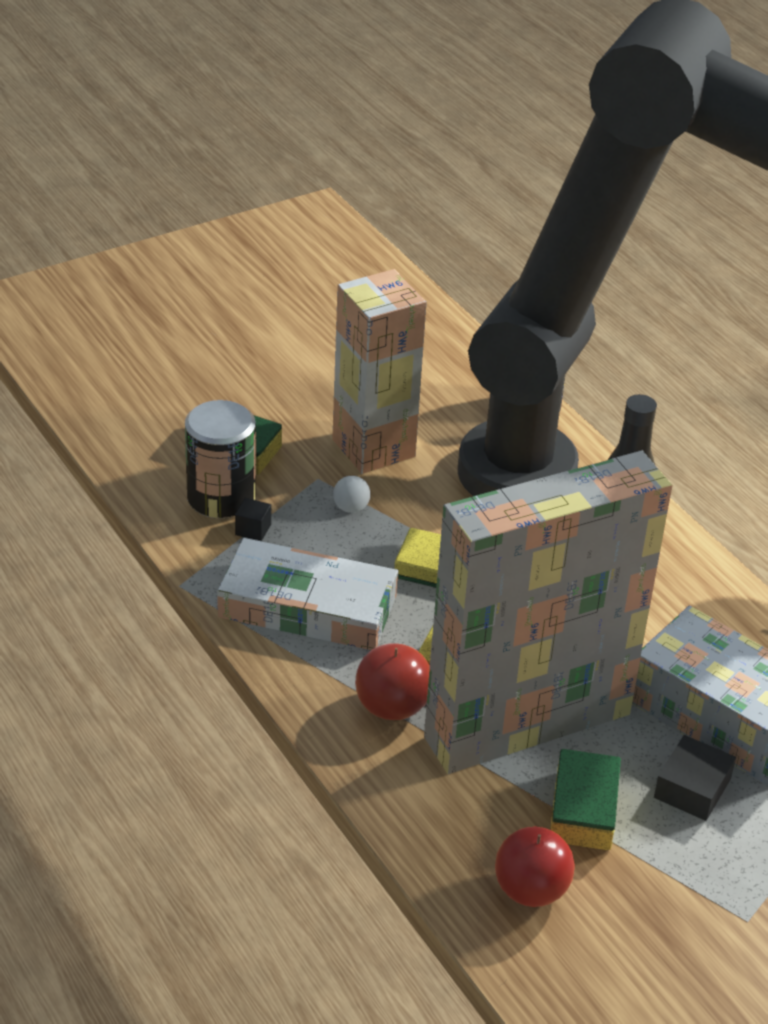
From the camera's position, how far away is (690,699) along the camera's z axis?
1.80 metres

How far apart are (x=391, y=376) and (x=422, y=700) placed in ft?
1.33

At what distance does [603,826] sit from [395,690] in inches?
9.21

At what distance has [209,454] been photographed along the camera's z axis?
1980 mm

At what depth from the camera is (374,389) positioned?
6.690 ft

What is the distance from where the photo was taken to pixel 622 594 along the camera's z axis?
1.72 metres

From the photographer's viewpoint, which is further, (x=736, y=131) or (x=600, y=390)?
(x=600, y=390)

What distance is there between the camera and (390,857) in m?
1.70

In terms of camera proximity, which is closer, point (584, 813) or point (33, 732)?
point (584, 813)

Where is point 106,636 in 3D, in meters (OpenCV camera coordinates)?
(-0.431, 0.193, 2.949)

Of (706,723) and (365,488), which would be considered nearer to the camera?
(706,723)

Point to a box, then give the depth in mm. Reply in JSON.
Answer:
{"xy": [542, 608], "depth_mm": 1686}

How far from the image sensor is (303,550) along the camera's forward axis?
1.95 metres

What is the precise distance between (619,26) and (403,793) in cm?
324.9

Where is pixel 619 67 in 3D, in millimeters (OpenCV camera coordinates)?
(212, -399, 1707)

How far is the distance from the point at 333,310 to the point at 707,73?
2.438 feet

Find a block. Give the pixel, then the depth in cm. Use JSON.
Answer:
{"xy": [694, 777], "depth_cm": 174.9}

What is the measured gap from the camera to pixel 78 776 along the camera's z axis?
2731 millimetres

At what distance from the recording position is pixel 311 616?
1890 mm
